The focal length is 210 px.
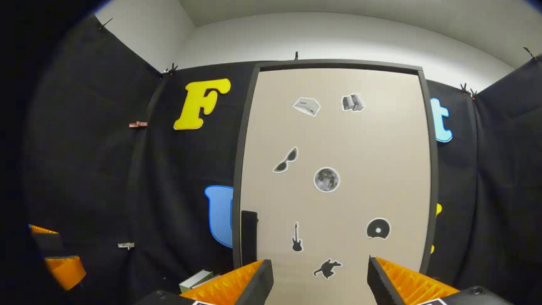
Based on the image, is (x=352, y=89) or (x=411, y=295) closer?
(x=411, y=295)

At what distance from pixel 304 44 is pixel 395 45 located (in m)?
0.753

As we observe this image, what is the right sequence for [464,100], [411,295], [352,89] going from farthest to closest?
[464,100] → [352,89] → [411,295]

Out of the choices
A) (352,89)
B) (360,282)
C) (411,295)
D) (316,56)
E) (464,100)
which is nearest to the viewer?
(411,295)

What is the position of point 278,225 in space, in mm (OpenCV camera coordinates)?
(9, 146, 337)

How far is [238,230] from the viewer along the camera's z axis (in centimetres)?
33.1

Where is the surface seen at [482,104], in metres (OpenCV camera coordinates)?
(1.026, -0.328, 0.553)

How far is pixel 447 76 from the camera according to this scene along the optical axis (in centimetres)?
98.4

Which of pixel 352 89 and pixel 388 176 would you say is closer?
pixel 388 176

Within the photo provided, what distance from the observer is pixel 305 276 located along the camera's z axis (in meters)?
0.299

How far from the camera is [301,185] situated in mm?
345

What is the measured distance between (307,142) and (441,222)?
3.393 feet

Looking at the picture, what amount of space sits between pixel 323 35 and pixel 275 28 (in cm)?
33.5

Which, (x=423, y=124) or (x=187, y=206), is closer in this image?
(x=423, y=124)

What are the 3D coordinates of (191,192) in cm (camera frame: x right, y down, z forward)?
(-38.7, 20.2, 89.2)

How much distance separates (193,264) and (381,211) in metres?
0.954

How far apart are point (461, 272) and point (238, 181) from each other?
1193 mm

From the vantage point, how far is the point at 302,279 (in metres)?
0.299

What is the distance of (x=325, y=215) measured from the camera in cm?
32.0

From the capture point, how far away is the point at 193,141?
3.077 ft

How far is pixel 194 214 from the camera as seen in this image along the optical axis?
0.873m

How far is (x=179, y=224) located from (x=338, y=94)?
0.921 m

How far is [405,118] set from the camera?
314mm
